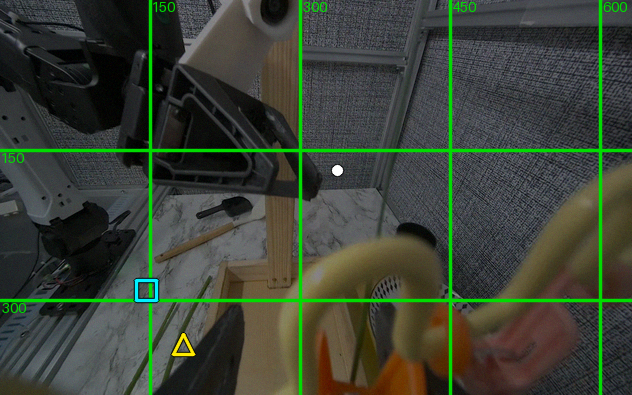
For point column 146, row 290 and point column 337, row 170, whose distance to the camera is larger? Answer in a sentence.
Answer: Out of point column 146, row 290 and point column 337, row 170, the one further from the camera is point column 337, row 170.
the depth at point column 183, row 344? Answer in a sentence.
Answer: In camera coordinates, point column 183, row 344 has a depth of 14.9 in.
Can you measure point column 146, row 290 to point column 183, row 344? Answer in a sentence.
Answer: Between point column 146, row 290 and point column 183, row 344, the distance is 5.9 in.
